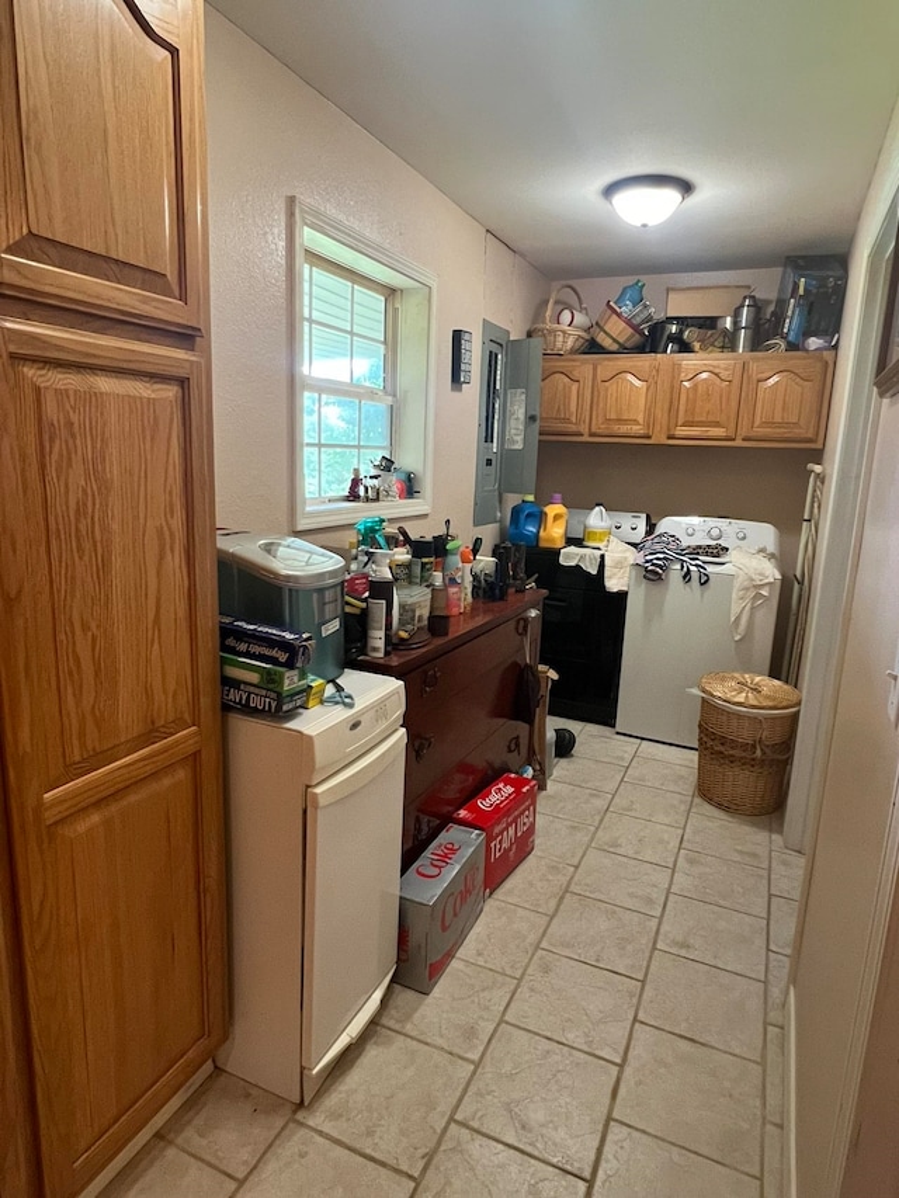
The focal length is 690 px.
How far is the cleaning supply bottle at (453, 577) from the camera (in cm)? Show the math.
Edge pixels: (452, 538), (453, 615)
Actual size ≈ 26.4 cm
Size in the image = √((453 - 452)² + (615 - 538)²) = 77 px
Depth = focal length · actual size / size in the image = 690 · 26.4 / 77 = 236.6 cm
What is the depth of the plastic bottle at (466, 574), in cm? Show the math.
Edge pixels: (466, 546), (466, 611)
Actual size ≈ 24.4 cm
Size in the image = 611 - 546 = 65 px
Depth = focal length · actual size / size in the image = 690 · 24.4 / 65 = 259.0 cm
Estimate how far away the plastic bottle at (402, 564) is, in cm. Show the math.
Edge pixels: (401, 546), (399, 583)
Actual size ≈ 11.8 cm
Size in the image = √((401 - 399)² + (583 - 546)²) = 37 px
Depth = focal length · actual size / size in the image = 690 · 11.8 / 37 = 220.1 cm
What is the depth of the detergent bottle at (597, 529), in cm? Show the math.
Edge pixels: (600, 504), (595, 548)
Actual size ≈ 24.2 cm
Size in the image = √((600 - 595)² + (548 - 504)²) = 44 px
Depth = focal length · actual size / size in the image = 690 · 24.2 / 44 = 379.5 cm
